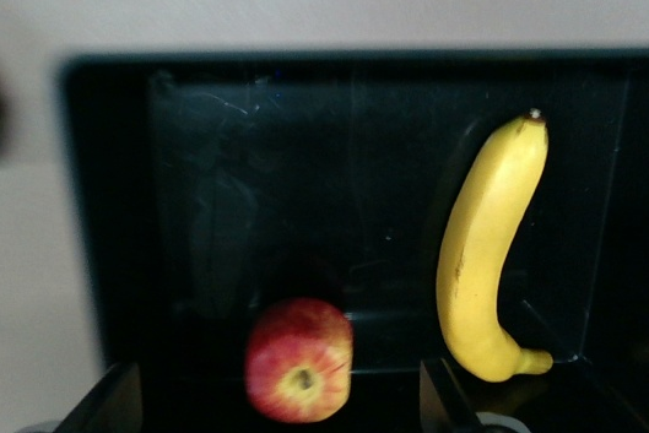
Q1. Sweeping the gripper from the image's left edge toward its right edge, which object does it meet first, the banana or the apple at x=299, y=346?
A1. The apple.

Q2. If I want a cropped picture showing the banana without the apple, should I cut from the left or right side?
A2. Left.

